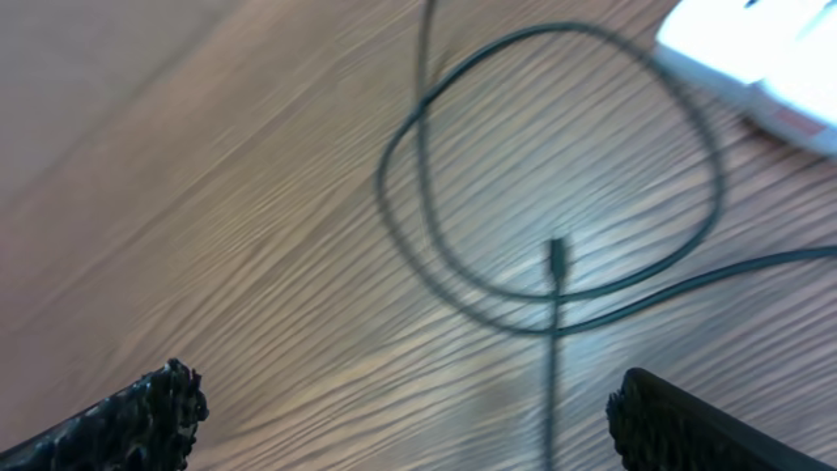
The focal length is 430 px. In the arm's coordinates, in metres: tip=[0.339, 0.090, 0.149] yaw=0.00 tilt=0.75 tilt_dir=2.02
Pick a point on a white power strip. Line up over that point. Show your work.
White power strip: pixel (751, 47)
Where the gripper would land: (521, 358)
Error right in the image ≈ 0.123 m
Error up in the image ≈ 0.151 m
Image right, in the arm's axes = (cos(yaw), sin(yaw)) = (cos(0.00), sin(0.00)) = (1.000, 0.000)
Image up, in the arm's axes = (-sin(yaw), cos(yaw)) = (0.000, 1.000)
Move = error right * image right + error up * image up = 0.123 * (1.000, 0.000) + 0.151 * (0.000, 1.000) = (0.123, 0.151) m
Goal = tip + move = (0.339, 0.090) + (0.123, 0.151) = (0.462, 0.241) m
Length of the move = sqrt(0.123^2 + 0.151^2) = 0.195 m
Lined up already (within 0.02 m)? 0.195 >= 0.02, so no
